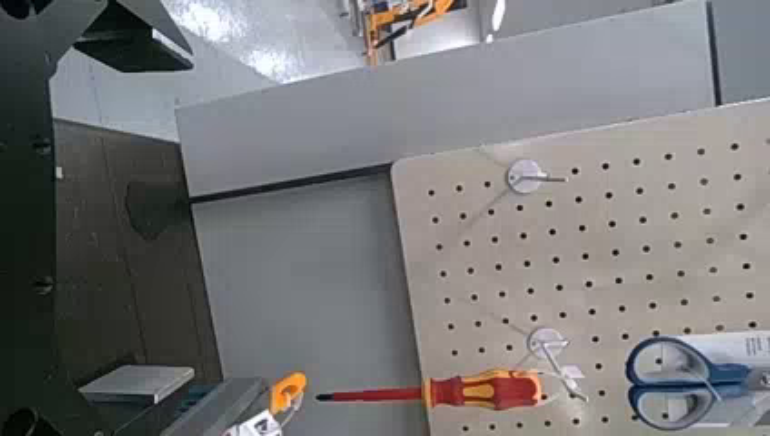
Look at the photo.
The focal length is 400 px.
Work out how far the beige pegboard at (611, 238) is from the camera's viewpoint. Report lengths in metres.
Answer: 0.392
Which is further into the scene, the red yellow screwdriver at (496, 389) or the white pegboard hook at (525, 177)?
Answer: white pegboard hook
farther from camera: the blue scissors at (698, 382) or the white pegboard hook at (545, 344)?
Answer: white pegboard hook
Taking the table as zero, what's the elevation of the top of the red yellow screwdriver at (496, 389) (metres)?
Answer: 0.123
